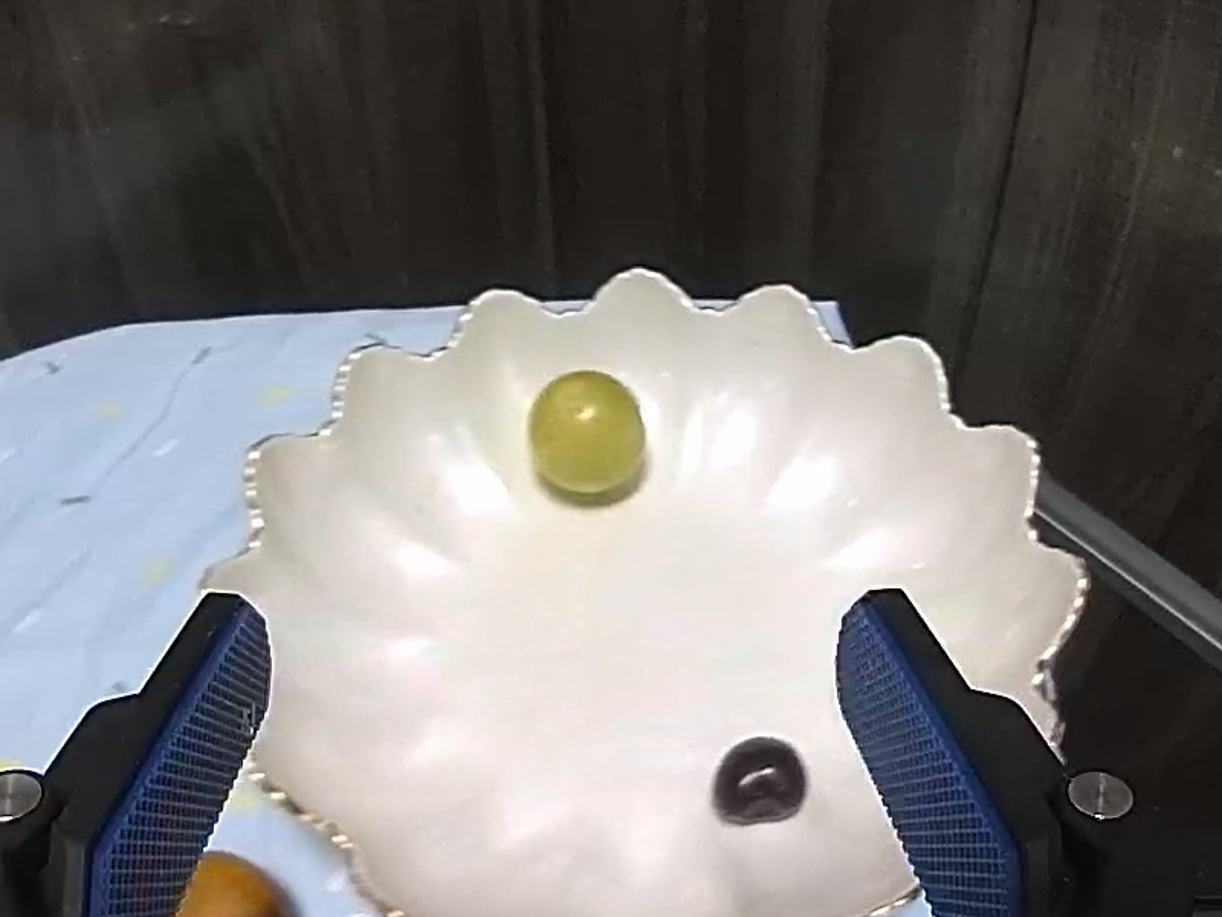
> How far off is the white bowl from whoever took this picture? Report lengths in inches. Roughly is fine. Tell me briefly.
Measured from the camera, the white bowl is 13in away.
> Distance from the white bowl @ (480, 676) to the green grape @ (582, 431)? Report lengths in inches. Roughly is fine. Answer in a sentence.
As the crow flies, the green grape to the white bowl is 4in.
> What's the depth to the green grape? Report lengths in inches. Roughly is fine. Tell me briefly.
From the lens, the green grape is about 14in away.
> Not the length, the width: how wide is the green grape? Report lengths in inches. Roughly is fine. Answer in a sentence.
A gripper closing on the green grape needs an opening of about 2in.
